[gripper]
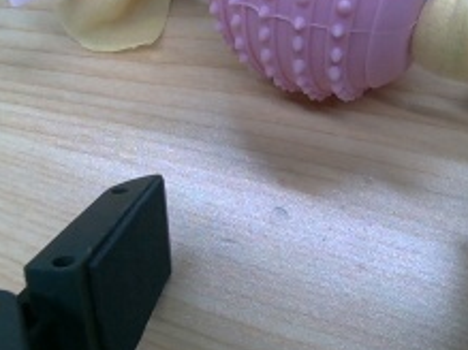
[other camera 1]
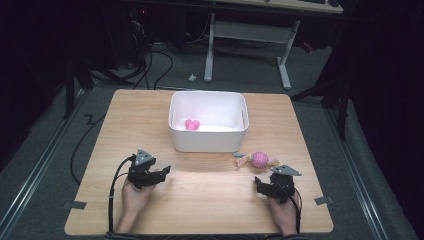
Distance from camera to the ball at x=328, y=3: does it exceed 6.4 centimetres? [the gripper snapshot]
yes
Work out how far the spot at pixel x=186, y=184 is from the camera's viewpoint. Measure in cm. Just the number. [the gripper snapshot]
11.5
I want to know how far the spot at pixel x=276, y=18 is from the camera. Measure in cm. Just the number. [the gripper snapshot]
9.2
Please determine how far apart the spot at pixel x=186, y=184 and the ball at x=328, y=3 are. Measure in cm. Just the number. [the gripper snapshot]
5.3
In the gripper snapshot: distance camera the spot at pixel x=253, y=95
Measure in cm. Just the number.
12.6
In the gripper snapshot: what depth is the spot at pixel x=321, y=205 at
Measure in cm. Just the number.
10.8
